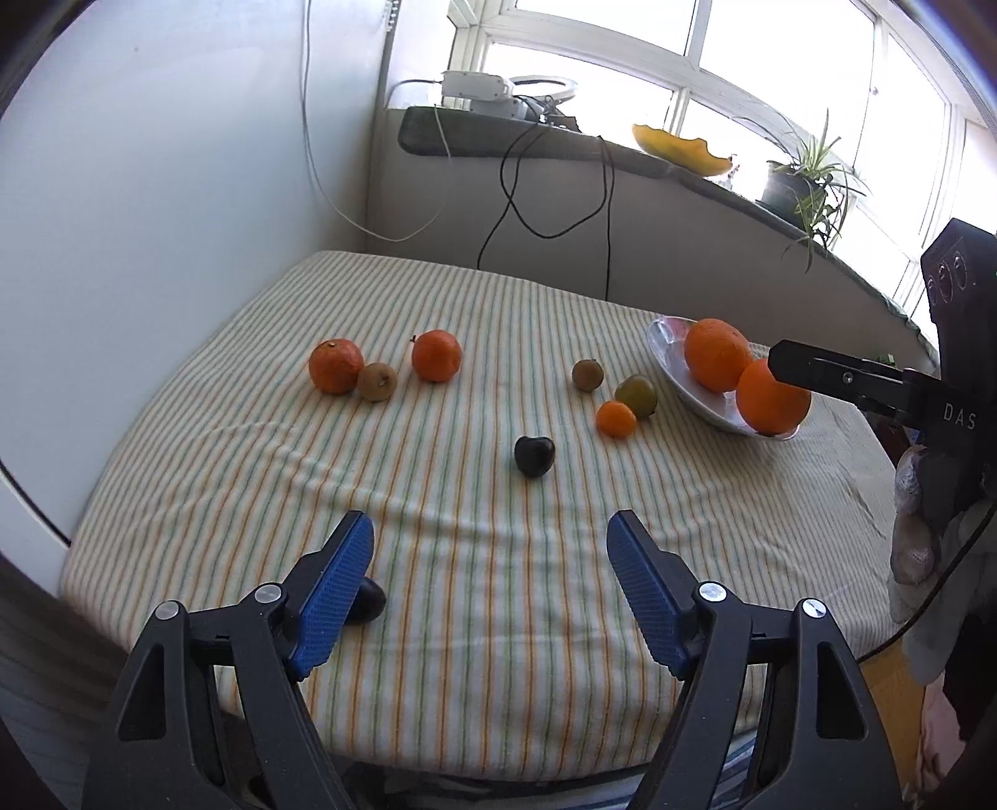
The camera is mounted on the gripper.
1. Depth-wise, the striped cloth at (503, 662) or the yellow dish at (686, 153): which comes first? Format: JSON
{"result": "striped cloth"}
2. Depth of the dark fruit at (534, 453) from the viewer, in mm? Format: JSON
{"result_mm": 214}
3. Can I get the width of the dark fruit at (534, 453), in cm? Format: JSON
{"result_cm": 2.3}
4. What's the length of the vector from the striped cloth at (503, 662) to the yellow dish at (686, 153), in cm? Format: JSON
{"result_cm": 67.3}
